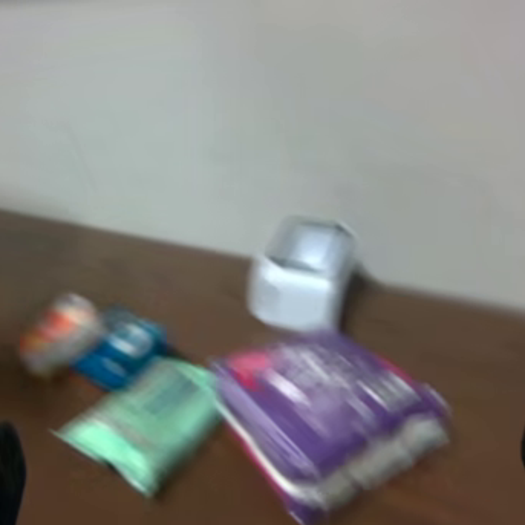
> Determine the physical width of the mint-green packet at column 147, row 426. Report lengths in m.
0.069 metres
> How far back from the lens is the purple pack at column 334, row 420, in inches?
12.4 inches
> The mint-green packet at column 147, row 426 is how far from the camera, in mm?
349 millimetres
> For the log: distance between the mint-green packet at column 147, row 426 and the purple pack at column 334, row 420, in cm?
13.2 centimetres
